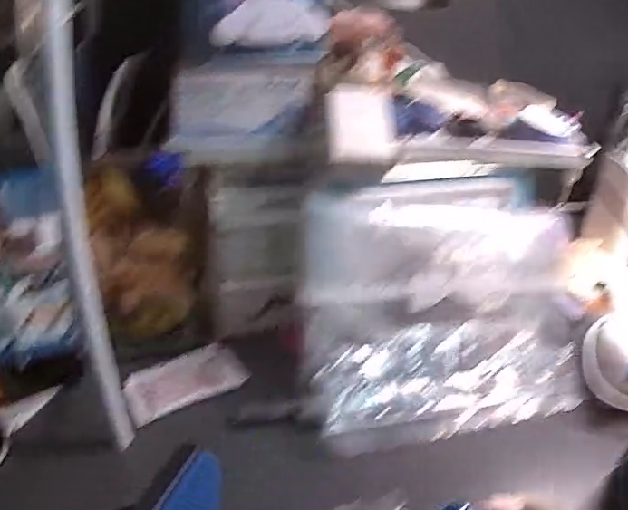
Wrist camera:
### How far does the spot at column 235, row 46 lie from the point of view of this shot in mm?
346

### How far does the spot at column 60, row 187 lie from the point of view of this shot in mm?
244

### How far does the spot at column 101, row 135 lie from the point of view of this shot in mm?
353

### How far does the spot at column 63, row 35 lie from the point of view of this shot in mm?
211

